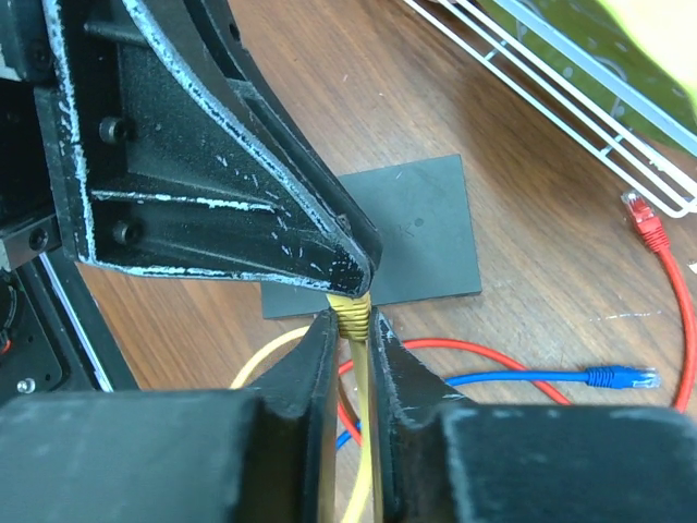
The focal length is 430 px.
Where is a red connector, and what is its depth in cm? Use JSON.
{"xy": [647, 222], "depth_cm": 28.0}
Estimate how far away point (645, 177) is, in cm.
29.6
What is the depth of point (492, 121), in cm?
32.6
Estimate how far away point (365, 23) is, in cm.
36.4
